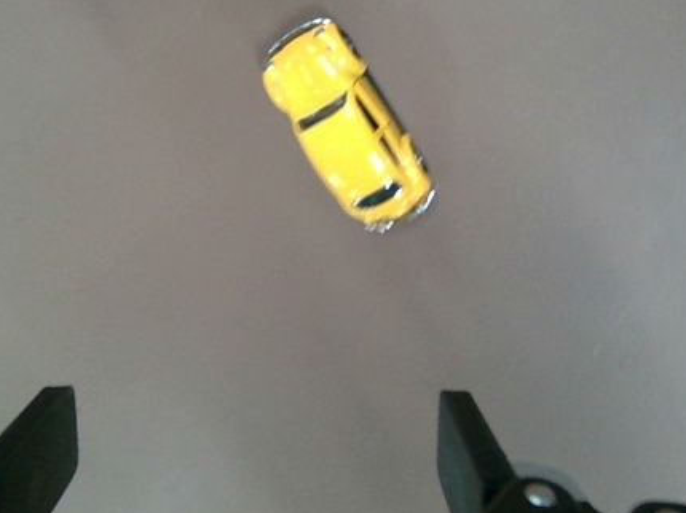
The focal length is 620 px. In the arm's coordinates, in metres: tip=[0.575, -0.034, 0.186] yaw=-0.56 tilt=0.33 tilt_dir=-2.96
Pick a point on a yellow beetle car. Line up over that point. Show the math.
Yellow beetle car: at (369, 161)
Where the gripper would land: (355, 200)
Error right in the picture ≈ 0.006 m
Error up in the picture ≈ 0.020 m
Picture right, in the arm's axes = (cos(yaw), sin(yaw)) = (cos(-0.56), sin(-0.56)) = (0.847, -0.531)
Picture up, in the arm's axes = (-sin(yaw), cos(yaw)) = (0.531, 0.847)
Move = error right × picture right + error up × picture up = 0.006 × (0.847, -0.531) + 0.020 × (0.531, 0.847) = (0.016, 0.014) m
Target = tip + move = (0.575, -0.034) + (0.016, 0.014) = (0.591, -0.020) m
Distance to move = √(0.016² + 0.014²) = 0.021 m
Lined up before the move (within 0.02 m)? 0.021 ≥ 0.02, so no
